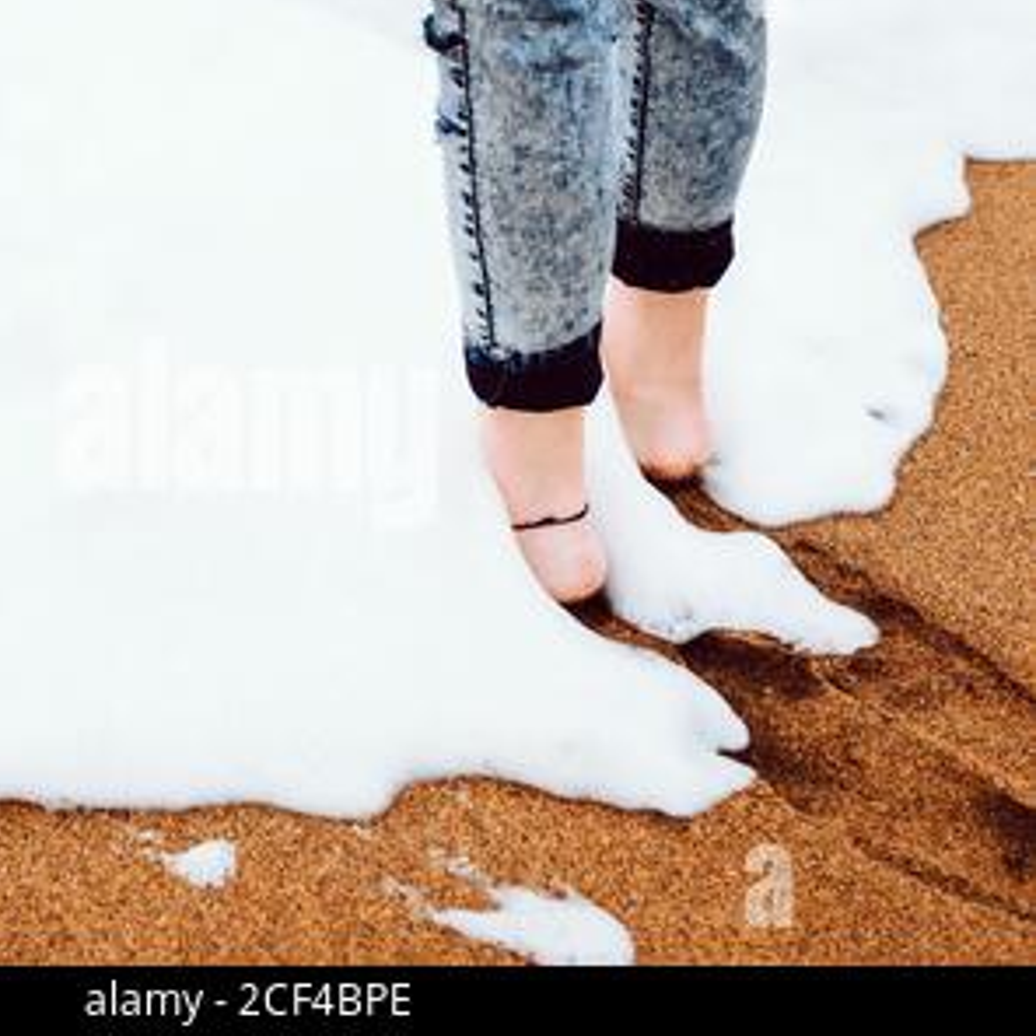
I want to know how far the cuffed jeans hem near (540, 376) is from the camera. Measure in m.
Roughly 2.24 m.
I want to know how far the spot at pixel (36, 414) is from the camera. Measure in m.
Roughly 2.56 m.
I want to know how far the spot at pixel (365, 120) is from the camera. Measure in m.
Roughly 3.07 m.
